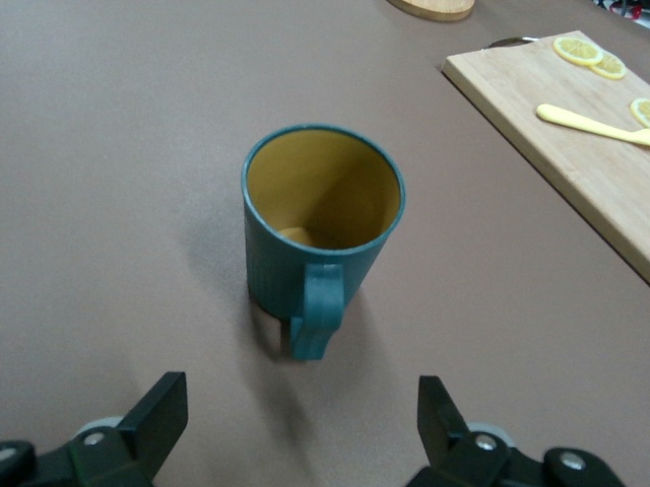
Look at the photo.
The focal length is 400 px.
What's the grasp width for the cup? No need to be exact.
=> ~3 in.
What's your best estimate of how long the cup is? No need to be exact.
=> ~5 in.
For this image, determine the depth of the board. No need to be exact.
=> ~15 in.
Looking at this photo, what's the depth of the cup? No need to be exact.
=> ~11 in.
